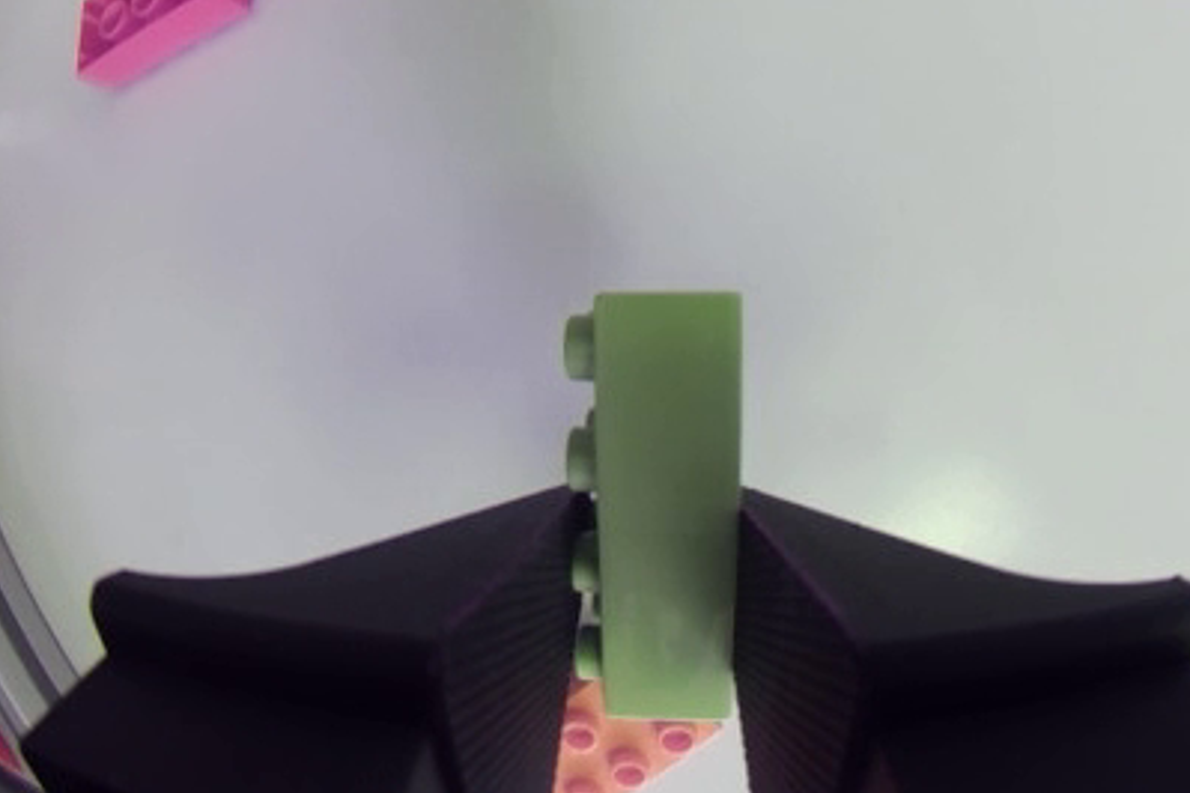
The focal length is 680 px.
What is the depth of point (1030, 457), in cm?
15.3
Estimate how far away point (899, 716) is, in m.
0.045
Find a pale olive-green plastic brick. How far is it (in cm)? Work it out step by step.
Location: (666, 493)
Endpoints: (595, 508), (738, 508)
Size in pixels = 738 - 595 = 143 px
Actual size ≈ 2.2 cm
Depth = focal length * actual size / size in pixels = 680 * 2.2 / 143 = 10.5 cm
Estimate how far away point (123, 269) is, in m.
0.164
